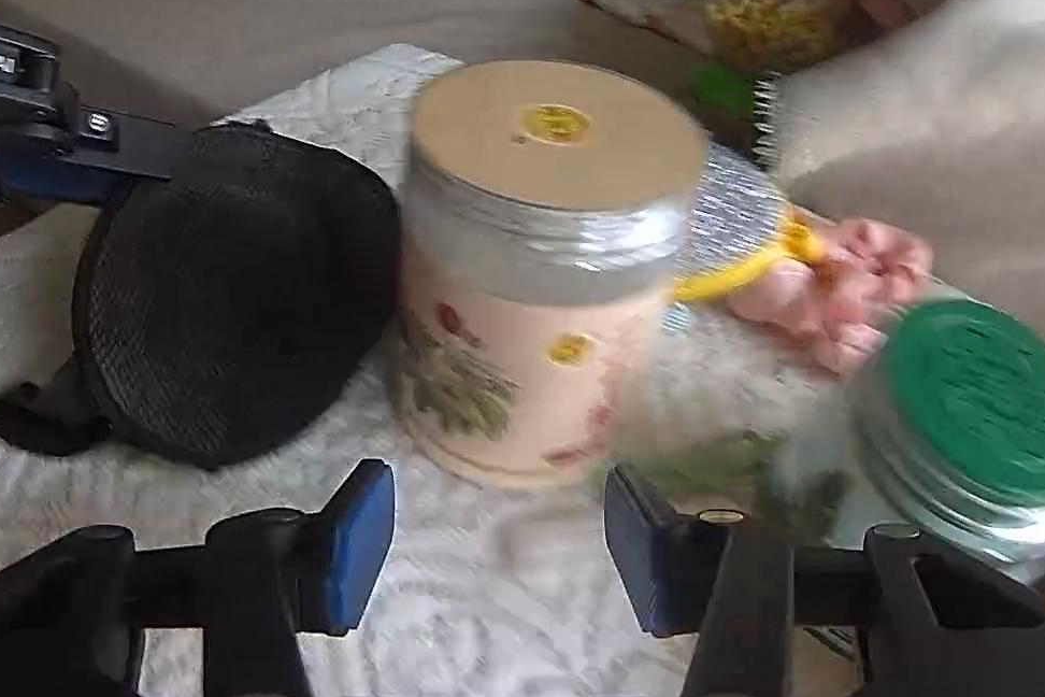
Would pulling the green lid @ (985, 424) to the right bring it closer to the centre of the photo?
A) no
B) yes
A
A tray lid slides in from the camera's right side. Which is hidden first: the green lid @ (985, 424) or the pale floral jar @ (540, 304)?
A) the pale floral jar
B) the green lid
B
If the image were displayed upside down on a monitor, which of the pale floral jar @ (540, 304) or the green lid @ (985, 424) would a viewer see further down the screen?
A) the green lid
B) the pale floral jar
B
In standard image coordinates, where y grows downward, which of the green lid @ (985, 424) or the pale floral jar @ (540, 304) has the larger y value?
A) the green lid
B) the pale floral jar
A
